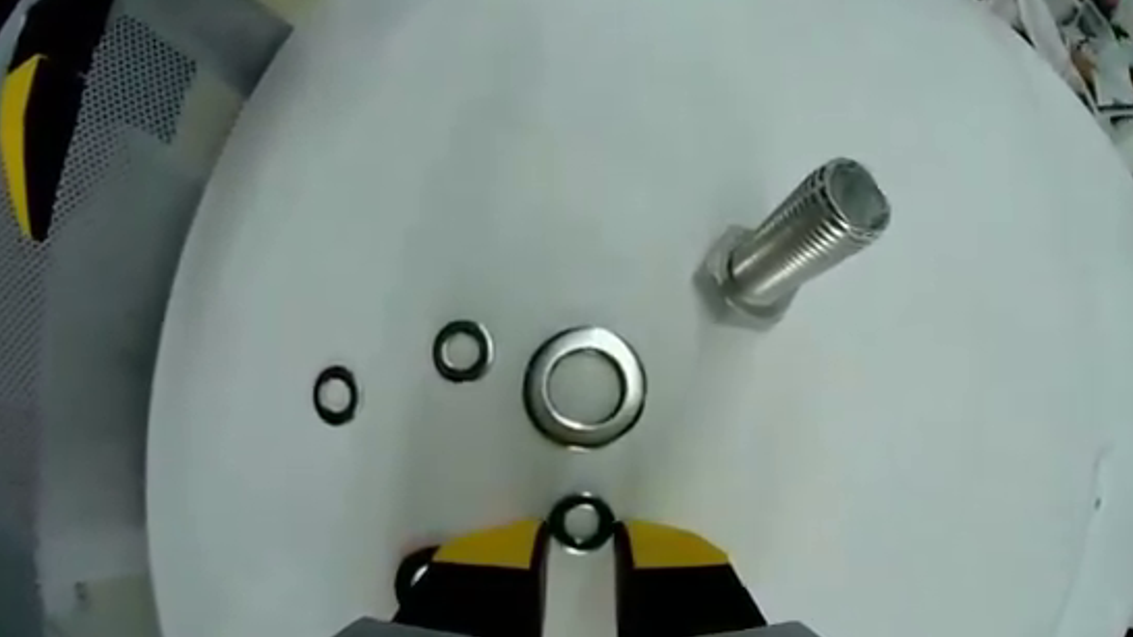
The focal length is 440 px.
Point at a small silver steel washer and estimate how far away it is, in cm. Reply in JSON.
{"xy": [594, 341], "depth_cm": 13.2}
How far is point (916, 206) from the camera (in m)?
0.141
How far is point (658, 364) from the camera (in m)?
0.132
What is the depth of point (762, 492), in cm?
12.3
